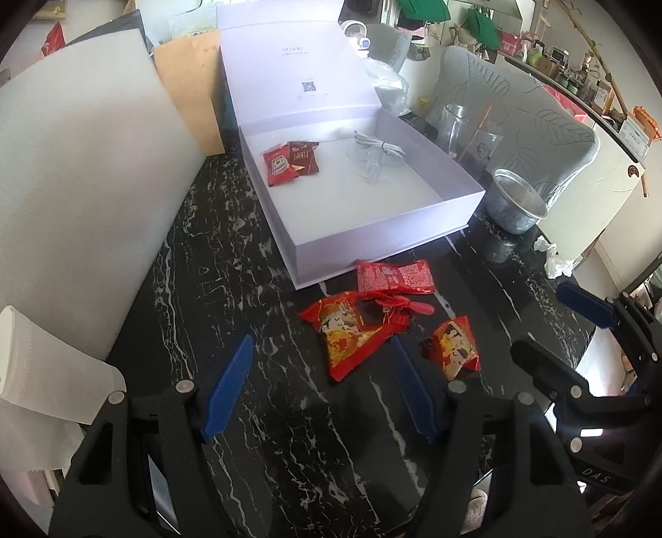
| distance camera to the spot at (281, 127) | 0.313 metres. |
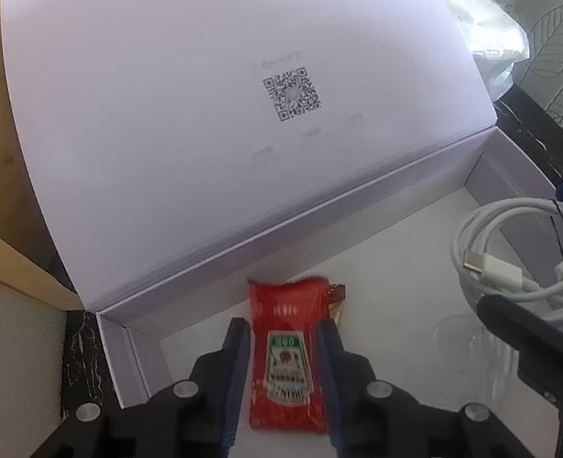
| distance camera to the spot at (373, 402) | 0.071 metres. |
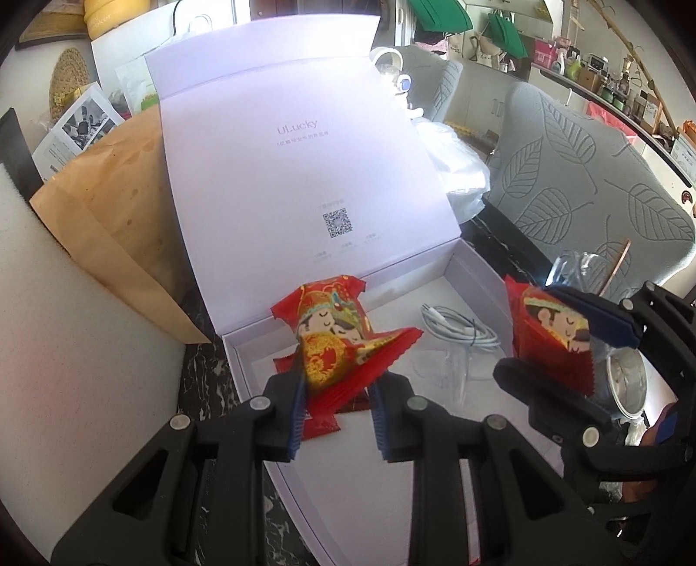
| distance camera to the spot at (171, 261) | 0.219 metres. |
